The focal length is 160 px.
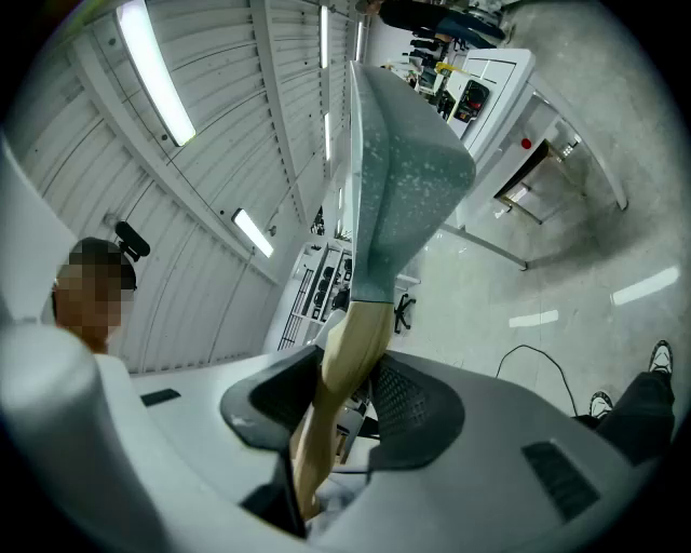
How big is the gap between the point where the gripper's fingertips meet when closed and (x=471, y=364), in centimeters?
140.7

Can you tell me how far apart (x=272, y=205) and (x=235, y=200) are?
1.021 m

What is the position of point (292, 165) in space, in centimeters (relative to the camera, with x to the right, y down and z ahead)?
(-105.8, -211.8, 280.9)

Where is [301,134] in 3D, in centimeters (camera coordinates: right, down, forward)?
(-96.6, -305.4, 290.3)

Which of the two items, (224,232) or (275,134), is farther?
(275,134)

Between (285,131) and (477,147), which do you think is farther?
(285,131)

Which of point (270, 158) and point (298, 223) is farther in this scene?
point (298, 223)

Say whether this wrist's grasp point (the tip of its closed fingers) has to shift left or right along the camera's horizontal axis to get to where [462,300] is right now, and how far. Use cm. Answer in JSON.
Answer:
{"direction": "right", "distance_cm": 107.2}

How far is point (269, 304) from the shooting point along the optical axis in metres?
3.965

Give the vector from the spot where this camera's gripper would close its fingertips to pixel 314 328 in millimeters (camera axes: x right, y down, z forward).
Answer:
(-814, 1439, 4068)

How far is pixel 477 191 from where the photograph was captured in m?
0.583

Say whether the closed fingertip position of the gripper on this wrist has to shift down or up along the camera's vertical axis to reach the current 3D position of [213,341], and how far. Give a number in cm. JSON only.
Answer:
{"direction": "down", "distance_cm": 114.2}

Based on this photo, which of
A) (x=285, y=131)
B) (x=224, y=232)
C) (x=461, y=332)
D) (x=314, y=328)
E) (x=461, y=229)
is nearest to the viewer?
(x=461, y=229)

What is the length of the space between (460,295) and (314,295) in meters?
3.071

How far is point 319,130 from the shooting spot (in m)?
3.510

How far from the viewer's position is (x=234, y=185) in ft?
6.206

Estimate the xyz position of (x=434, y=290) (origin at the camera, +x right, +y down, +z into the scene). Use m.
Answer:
(1.081, 0.209, 1.836)

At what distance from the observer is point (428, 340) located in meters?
1.648

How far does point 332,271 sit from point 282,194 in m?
2.067

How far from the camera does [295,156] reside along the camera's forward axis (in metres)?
3.067

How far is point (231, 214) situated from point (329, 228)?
11.733ft

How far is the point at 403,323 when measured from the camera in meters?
2.425

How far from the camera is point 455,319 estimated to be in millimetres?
1322

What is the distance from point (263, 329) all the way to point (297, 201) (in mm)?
3367

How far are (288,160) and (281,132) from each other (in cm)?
58.9

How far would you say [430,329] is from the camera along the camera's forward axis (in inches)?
66.25

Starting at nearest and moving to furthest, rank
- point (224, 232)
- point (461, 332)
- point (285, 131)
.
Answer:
point (461, 332) < point (224, 232) < point (285, 131)
